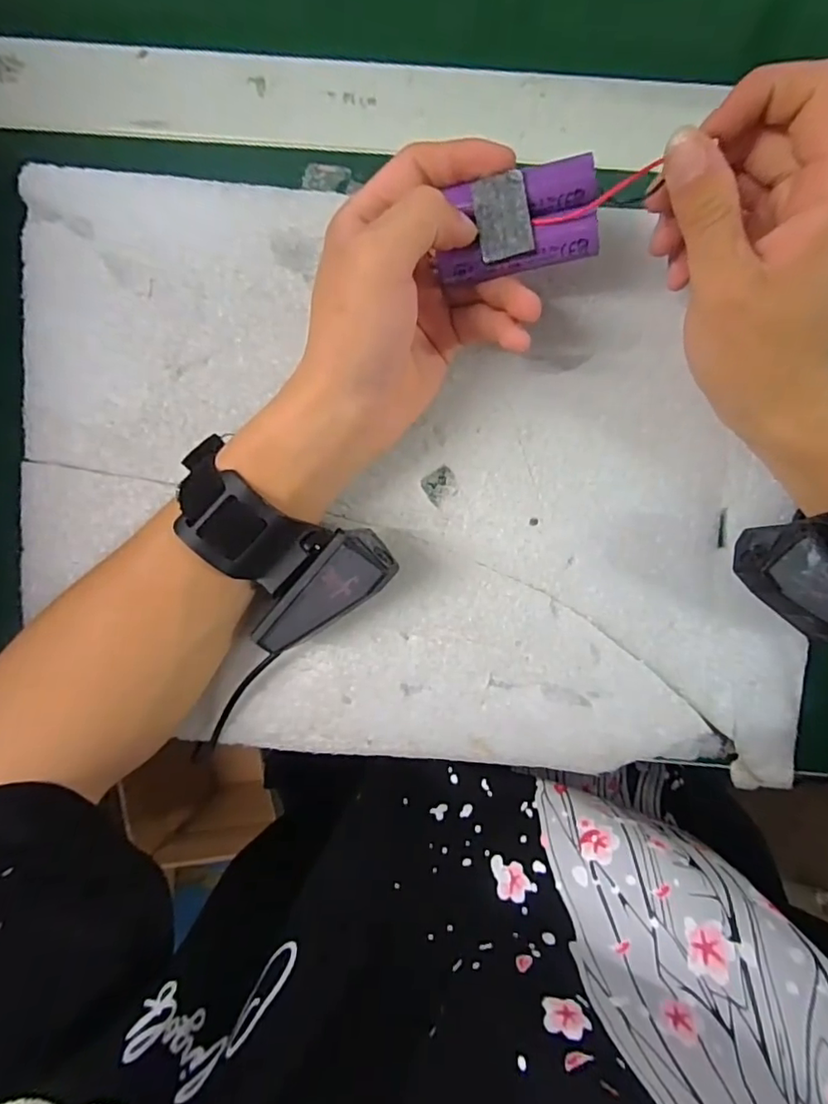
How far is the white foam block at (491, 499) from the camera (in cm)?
27.0
